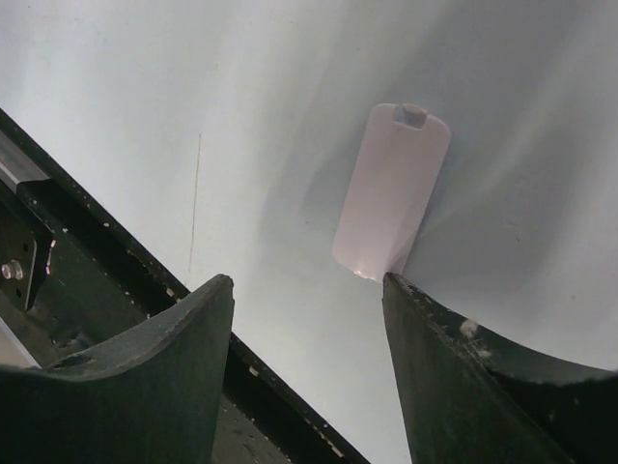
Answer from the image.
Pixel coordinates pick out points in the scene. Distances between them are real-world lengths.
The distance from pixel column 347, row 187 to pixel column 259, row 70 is 0.057 metres.
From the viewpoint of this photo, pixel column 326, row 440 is 0.189 metres away.
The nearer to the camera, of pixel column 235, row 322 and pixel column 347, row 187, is pixel column 347, row 187.
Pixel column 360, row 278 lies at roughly 0.156 metres from the camera.
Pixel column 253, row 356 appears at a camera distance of 0.205 metres.
